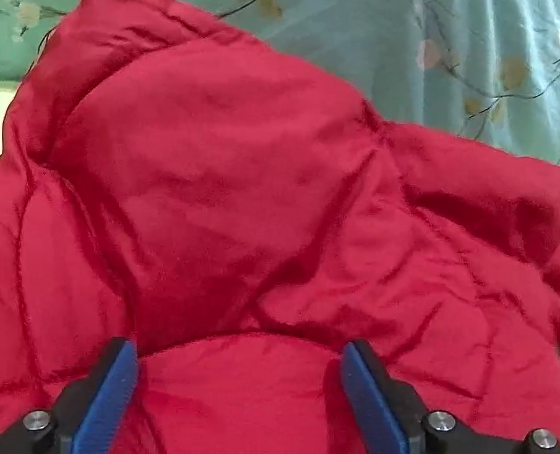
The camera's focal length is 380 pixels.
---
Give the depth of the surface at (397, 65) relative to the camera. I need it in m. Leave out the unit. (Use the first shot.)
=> 0.301
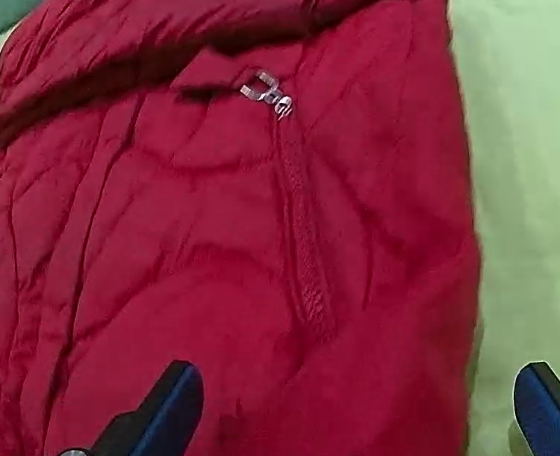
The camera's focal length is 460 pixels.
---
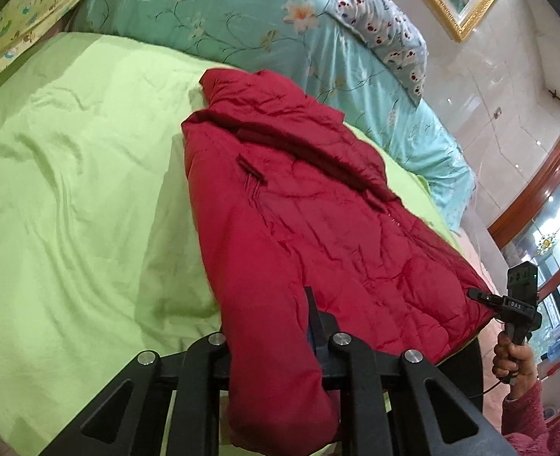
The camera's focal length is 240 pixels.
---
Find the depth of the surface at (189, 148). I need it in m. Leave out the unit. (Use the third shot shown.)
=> 0.228
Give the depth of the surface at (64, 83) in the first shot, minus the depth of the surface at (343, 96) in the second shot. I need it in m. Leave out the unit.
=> -0.087
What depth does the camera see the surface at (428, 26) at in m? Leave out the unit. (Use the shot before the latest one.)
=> 0.206
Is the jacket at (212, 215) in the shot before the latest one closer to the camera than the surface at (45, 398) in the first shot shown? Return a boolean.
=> False
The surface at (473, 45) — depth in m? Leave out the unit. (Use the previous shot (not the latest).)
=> 0.243
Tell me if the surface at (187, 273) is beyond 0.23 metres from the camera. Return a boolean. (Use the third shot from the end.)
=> False
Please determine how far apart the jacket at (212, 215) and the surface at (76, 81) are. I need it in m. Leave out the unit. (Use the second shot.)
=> 0.216
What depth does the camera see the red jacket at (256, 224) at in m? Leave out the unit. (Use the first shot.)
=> 0.123
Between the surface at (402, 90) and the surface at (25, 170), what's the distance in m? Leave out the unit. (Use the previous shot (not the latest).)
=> 0.309
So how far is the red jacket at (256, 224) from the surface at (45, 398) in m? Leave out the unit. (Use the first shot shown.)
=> 0.085
